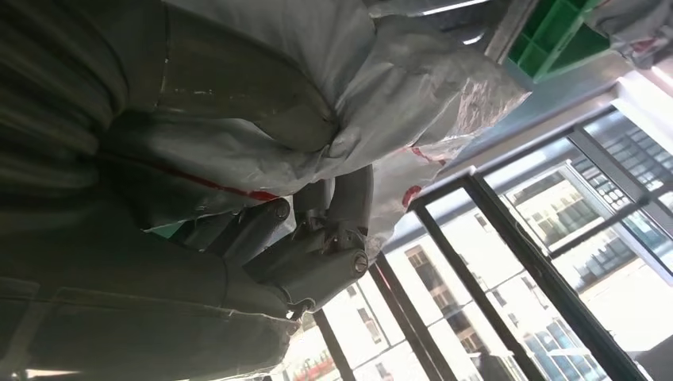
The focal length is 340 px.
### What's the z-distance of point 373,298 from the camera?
Maybe 2.72 meters.

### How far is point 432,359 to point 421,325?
Just about 0.24 meters.

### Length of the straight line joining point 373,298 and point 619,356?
Around 1.68 meters, point to point.

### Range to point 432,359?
I'd estimate 2.51 meters.

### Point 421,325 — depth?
Maybe 2.61 meters.

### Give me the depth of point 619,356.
Maybe 2.26 meters.

